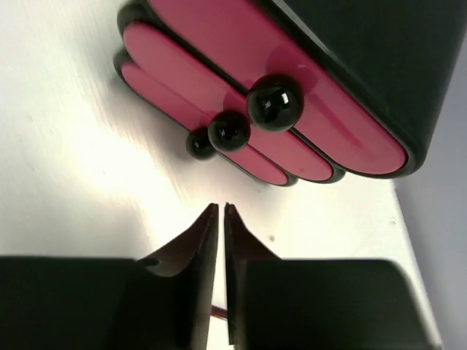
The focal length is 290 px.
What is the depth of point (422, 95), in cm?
15.2
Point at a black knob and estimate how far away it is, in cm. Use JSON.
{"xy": [229, 131], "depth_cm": 19.4}
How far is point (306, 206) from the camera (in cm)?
34.3
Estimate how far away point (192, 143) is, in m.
0.247
